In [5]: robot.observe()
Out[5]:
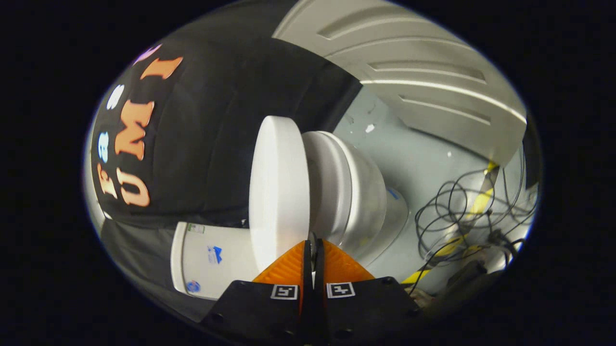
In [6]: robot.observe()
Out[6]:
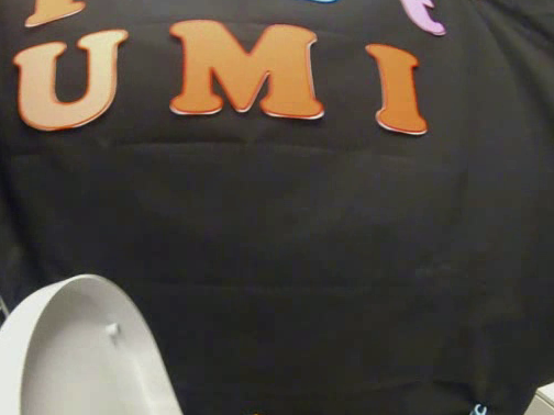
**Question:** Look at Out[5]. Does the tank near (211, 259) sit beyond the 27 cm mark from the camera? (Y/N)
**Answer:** Y

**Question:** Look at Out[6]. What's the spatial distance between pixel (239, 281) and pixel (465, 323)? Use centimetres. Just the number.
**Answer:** 80.6

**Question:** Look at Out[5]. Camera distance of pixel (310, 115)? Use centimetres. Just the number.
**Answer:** 91.9

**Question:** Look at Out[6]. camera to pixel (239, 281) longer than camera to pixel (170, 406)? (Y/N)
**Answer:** Y

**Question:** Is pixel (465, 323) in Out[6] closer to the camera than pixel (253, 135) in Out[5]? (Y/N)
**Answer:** N

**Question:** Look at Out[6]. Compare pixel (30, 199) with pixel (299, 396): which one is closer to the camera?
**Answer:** pixel (30, 199)

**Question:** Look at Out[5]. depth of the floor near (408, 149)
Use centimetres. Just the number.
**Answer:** 50.8

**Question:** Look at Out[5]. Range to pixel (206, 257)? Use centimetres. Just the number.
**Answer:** 35.5

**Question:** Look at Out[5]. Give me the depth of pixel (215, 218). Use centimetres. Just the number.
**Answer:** 105.8

